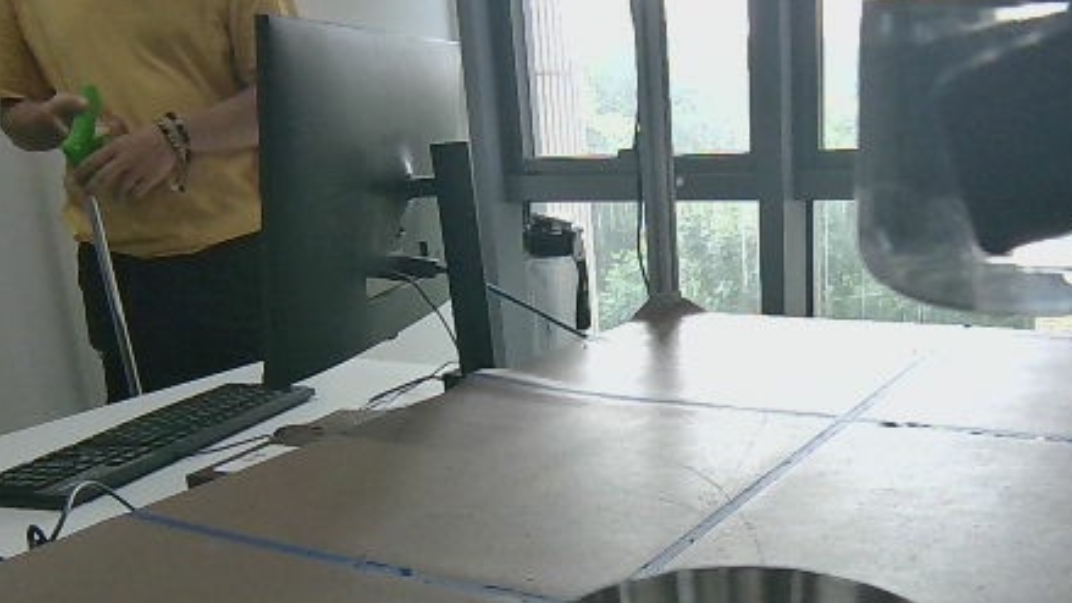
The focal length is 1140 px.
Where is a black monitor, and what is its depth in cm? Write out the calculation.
Pixel: (357, 103)
Edges: (370, 30), (377, 342)
Apparent span = √((377 − 370)² + (342 − 30)²) = 312 px
Real span ≈ 31.0 cm
Distance from the camera = focal length × real span / apparent span = 1140 × 31.0 / 312 = 113.3 cm
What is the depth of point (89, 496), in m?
1.17
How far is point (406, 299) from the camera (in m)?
1.26
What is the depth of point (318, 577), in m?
0.69
